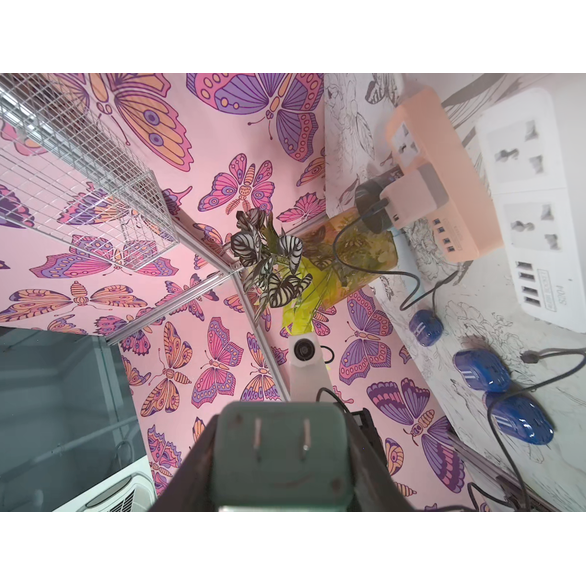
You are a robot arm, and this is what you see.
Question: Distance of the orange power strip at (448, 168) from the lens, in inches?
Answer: 9.3

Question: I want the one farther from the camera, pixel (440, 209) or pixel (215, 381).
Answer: pixel (215, 381)

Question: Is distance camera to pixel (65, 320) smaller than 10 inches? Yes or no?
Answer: No.

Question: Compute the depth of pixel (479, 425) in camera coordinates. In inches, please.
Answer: 20.1

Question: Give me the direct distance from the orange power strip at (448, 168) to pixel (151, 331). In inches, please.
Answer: 40.8

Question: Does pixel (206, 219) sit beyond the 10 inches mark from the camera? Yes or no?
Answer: Yes.

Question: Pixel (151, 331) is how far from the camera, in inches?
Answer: 37.4

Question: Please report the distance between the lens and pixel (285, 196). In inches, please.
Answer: 28.4

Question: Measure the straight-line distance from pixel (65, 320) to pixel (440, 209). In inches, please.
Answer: 39.2

